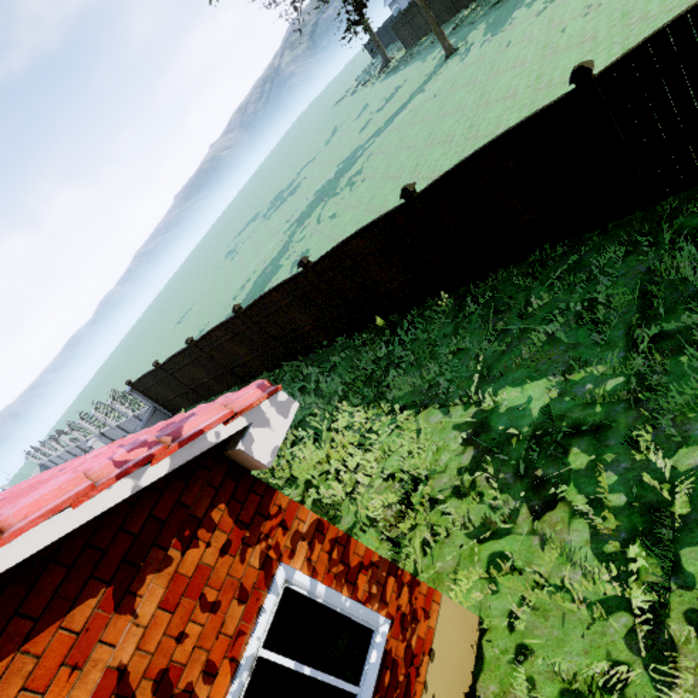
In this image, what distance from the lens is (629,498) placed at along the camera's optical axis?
4.85m

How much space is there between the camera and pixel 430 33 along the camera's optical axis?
41500 millimetres

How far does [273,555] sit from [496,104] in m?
17.5

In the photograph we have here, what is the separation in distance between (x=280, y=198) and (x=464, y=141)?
107ft

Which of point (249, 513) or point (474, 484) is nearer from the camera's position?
point (249, 513)

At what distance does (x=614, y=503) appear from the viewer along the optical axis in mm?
4912

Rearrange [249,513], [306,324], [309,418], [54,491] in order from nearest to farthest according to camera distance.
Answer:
1. [54,491]
2. [249,513]
3. [309,418]
4. [306,324]

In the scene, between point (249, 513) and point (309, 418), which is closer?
point (249, 513)

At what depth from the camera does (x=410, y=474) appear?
7.52 m

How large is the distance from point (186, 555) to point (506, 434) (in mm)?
4935

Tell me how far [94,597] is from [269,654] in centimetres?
141

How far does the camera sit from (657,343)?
589cm

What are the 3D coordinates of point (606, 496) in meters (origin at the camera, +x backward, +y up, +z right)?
(-5.03, -1.70, 2.93)

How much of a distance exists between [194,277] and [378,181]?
43.4 meters

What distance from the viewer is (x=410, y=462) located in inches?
298

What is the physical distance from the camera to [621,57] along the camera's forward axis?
6.39 metres

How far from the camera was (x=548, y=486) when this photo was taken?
5612 millimetres

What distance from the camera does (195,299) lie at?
44844mm

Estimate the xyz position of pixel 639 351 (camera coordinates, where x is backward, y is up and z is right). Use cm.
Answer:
(-600, -6, 383)

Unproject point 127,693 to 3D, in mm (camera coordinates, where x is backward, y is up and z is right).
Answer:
(-2678, -2151, -1385)

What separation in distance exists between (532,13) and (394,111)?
11.3 meters

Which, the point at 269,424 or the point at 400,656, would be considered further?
the point at 400,656

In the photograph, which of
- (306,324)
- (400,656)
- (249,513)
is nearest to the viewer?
(249,513)
